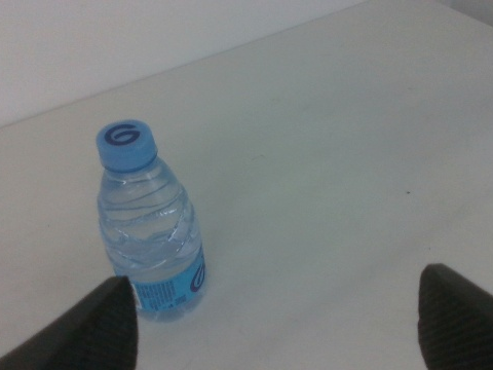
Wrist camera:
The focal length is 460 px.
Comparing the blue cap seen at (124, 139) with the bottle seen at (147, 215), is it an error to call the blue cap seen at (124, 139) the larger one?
yes

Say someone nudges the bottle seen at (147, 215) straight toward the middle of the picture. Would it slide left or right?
right

